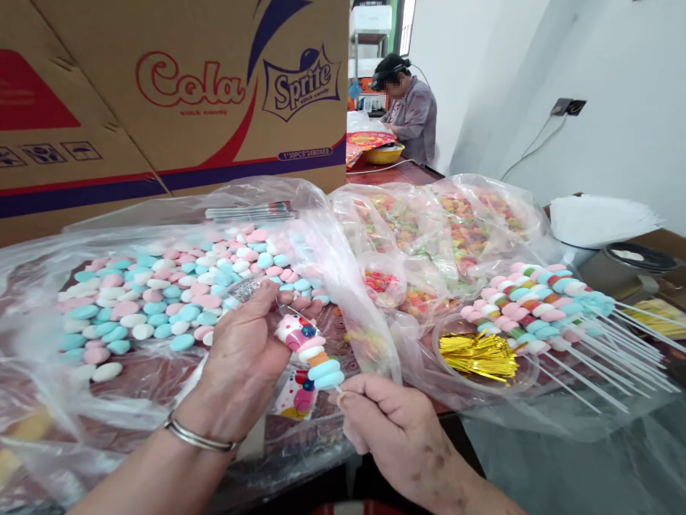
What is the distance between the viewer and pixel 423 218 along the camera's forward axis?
0.499m

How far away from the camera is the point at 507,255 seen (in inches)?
17.63

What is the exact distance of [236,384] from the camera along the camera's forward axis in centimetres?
19.2

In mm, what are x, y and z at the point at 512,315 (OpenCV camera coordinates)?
(228, 103, 305)

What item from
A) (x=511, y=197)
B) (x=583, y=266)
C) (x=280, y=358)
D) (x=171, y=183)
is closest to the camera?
(x=280, y=358)

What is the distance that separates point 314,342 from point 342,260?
153 mm

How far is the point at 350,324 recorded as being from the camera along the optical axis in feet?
1.046

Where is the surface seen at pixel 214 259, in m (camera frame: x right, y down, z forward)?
(-0.208, 0.004, 0.410)

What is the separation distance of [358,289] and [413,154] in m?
1.772

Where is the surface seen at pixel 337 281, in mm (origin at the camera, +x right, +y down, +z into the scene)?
(-6, 43, 329)

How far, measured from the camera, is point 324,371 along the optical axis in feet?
0.700

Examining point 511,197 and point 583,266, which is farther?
point 511,197

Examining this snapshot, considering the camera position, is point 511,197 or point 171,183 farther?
point 511,197

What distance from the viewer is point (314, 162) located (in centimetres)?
58.6

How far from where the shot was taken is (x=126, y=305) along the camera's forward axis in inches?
14.03

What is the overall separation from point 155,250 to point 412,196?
477 mm

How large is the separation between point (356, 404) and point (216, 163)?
540 mm

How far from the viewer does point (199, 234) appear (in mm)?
428

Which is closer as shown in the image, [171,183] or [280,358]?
[280,358]

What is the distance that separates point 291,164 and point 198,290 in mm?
407

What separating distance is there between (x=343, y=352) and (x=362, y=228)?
0.265 metres

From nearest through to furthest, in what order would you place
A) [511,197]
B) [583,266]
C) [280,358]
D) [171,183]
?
[280,358]
[583,266]
[171,183]
[511,197]

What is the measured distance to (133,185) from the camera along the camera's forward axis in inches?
17.37
